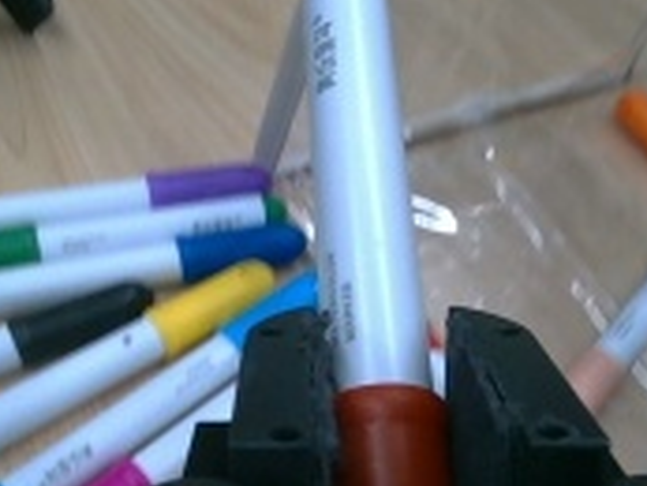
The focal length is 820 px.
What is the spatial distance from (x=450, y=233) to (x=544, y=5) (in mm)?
181

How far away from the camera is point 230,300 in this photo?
0.27 m

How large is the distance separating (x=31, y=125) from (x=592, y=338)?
235 mm

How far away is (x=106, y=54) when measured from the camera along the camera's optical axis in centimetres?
36.9

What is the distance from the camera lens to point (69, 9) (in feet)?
1.26

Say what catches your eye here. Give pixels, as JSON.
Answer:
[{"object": "red marker", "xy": [360, 244]}]

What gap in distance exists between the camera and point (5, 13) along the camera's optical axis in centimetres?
37.8

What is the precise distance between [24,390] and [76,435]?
0.074ft

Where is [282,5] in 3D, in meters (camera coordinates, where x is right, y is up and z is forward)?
(-0.020, 0.116, 0.412)

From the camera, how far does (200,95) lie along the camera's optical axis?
359mm

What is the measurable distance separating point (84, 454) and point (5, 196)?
0.11 metres

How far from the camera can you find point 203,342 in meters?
0.27

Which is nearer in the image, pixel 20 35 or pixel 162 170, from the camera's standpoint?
pixel 162 170

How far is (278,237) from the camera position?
0.29 metres

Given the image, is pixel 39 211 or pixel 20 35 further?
pixel 20 35

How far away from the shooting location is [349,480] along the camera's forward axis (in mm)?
90

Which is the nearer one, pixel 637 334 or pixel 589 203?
pixel 637 334

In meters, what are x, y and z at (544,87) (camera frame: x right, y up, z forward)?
(0.104, 0.072, 0.392)
